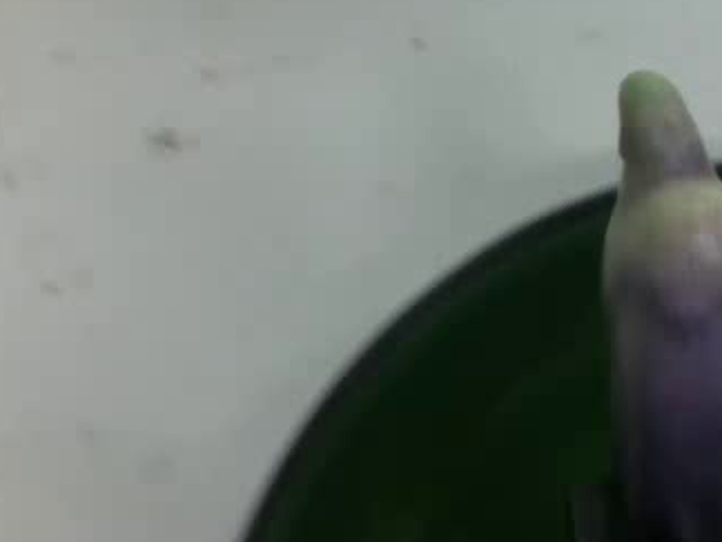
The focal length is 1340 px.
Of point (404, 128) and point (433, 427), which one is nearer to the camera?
point (433, 427)

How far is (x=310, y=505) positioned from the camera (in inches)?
10.00

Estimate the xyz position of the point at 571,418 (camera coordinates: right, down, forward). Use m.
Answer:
(0.041, 0.029, 0.263)

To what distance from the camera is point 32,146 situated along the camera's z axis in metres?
0.308

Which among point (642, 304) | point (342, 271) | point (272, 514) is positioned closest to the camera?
point (642, 304)

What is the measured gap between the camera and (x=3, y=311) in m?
0.296

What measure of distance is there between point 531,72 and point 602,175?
0.029m

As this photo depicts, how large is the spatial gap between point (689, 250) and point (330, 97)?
166 mm

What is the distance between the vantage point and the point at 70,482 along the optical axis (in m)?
0.282

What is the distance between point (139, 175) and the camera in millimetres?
302

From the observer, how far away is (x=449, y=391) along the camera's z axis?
0.856 feet

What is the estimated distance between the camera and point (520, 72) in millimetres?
295

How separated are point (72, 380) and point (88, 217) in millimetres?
36

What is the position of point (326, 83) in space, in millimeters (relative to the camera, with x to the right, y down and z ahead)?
(-8, -41, 301)

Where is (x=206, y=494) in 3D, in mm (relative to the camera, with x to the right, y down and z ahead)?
(-31, 45, 276)

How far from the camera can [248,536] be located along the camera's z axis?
25.6 centimetres

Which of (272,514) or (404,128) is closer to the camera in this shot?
(272,514)

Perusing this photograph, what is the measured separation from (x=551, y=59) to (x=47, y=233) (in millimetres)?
116

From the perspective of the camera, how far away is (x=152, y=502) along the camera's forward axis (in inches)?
10.91

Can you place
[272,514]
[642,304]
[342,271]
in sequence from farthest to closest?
[342,271] → [272,514] → [642,304]

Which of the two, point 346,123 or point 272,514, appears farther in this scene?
point 346,123

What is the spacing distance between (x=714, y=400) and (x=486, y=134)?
6.08 inches

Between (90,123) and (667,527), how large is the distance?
196mm
